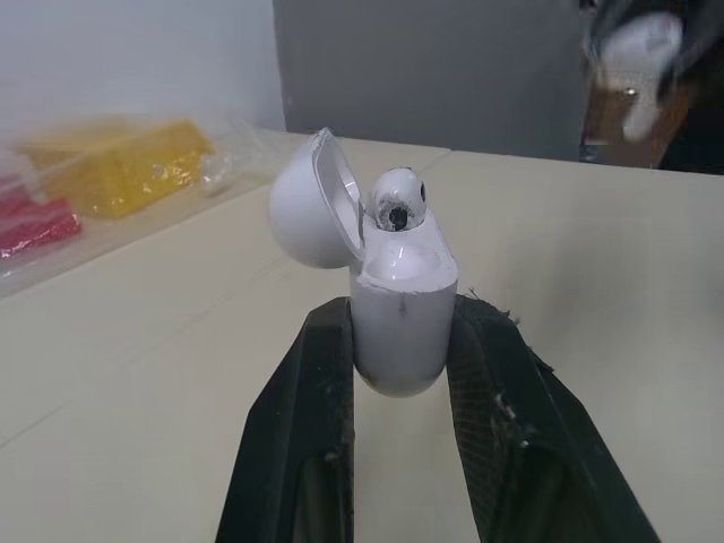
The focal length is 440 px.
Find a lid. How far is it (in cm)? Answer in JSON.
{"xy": [315, 208], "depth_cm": 7.4}
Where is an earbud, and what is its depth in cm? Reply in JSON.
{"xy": [398, 198], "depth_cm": 8.1}
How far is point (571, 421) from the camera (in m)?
0.063
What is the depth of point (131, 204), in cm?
49.1
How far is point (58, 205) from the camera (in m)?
0.453
